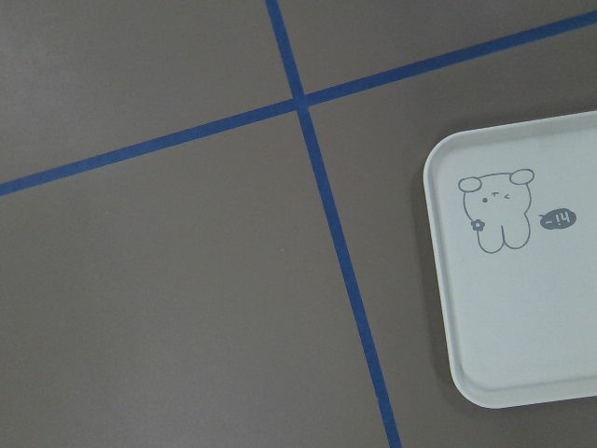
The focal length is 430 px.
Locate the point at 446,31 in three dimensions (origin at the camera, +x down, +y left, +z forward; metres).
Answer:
(-0.155, -0.117, 0.345)

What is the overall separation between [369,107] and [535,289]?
0.199m

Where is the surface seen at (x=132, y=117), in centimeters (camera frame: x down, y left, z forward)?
(-9.1, 13.7, 35.9)

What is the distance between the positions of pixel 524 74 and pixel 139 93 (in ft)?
1.022

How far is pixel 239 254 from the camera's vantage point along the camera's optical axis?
36.0 centimetres

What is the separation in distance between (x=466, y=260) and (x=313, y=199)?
5.24 inches

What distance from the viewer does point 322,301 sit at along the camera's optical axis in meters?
0.359

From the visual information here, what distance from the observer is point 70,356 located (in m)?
0.370

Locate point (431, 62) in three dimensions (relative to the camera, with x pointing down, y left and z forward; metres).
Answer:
(-0.131, -0.106, 0.346)

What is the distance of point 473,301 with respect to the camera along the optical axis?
0.351 m

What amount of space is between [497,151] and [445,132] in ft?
0.144

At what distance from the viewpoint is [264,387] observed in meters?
0.364

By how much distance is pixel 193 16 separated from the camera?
1.159 ft

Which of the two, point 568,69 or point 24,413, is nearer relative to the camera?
point 568,69

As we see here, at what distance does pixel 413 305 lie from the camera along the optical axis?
1.167ft

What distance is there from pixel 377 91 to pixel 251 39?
0.363 ft

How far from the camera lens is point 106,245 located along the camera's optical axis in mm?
365

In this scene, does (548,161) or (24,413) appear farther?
(24,413)

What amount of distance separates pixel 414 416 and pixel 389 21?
323 millimetres

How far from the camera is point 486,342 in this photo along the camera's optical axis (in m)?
0.353
